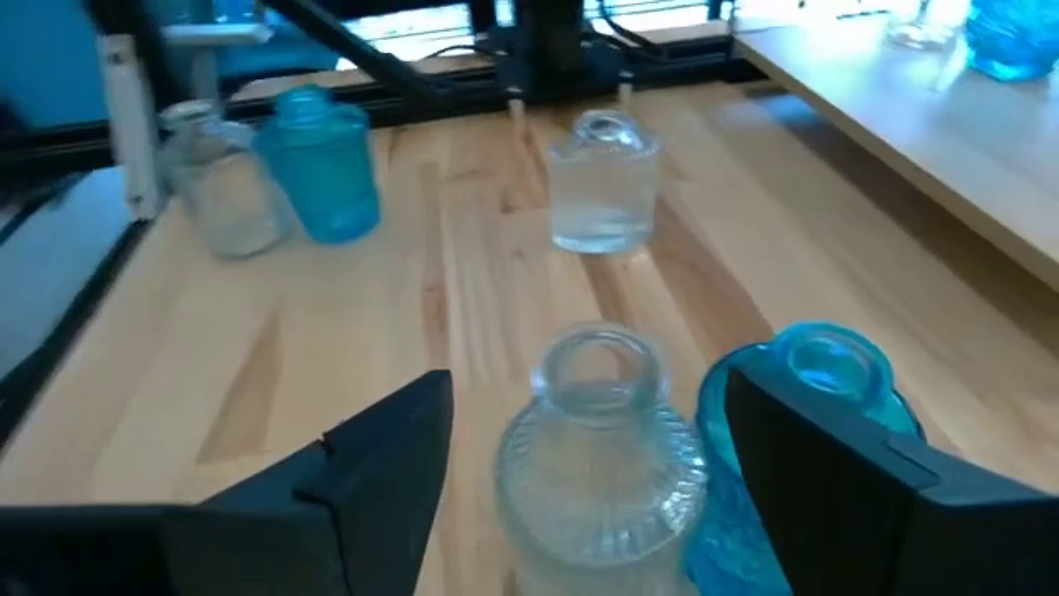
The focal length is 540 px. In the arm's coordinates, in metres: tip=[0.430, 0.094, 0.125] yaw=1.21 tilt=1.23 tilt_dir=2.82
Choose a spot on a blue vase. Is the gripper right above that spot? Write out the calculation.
Blue vase: pixel (735, 527)
Spot straight below the gripper: (594, 416)
Gap right in the picture ~ 0.041 m
Gap up in the picture ~ 0.006 m (as if seen from straight overhead; perspective puts the point's pixel below the landing spot)
Picture right, in the arm's axes = (cos(yaw), sin(yaw)) = (cos(1.21), sin(1.21)) = (0.353, 0.936)
Picture up, in the arm's axes = (-sin(yaw), cos(yaw)) = (-0.936, 0.353)
Move = gap right * picture right + gap up * picture up = 0.041 * (0.353, 0.936) + 0.006 * (-0.936, 0.353) = (0.009, 0.040) m
Target = tip + move = (0.430, 0.094) + (0.009, 0.040) = (0.439, 0.134) m
Distance to move = sqrt(0.009**2 + 0.040**2) = 0.041 m
Lined up (within 0.02 m)? 0.041 >= 0.02, so no
